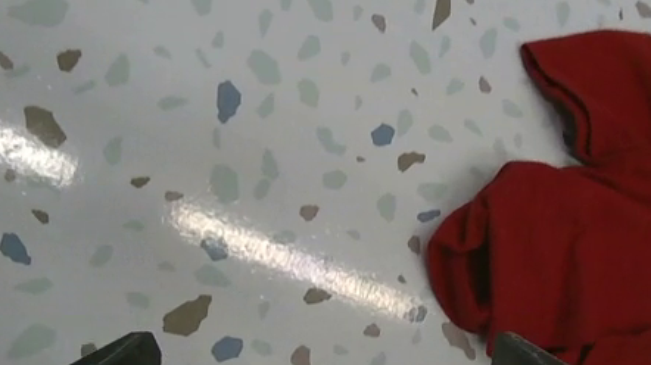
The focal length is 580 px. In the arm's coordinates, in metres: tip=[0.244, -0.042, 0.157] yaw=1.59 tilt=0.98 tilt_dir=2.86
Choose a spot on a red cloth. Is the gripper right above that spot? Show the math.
Red cloth: pixel (644, 262)
Going straight down, the gripper lands at: (213, 319)
Gap right in the image ≈ 0.255 m
Gap up in the image ≈ 0.032 m
Image right, in the arm's axes = (cos(yaw), sin(yaw)) = (cos(1.59), sin(1.59)) = (-0.019, 1.000)
Image up, in the arm's axes = (-sin(yaw), cos(yaw)) = (-1.000, -0.019)
Move = gap right × image right + gap up × image up = 0.255 × (-0.019, 1.000) + 0.032 × (-1.000, -0.019) = (-0.037, 0.254) m
Goal = tip + move = (0.244, -0.042) + (-0.037, 0.254) = (0.207, 0.212) m
Length of the move = √((-0.037)² + 0.254²) = 0.257 m
Lined up (within 0.02 m)? 0.257 ≥ 0.02, so no
